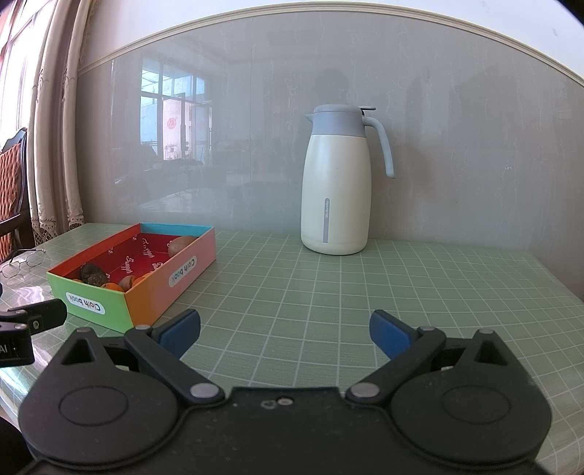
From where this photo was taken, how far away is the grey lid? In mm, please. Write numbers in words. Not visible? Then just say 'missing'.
four hundred fourteen millimetres
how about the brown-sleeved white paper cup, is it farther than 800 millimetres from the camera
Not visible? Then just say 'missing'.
missing
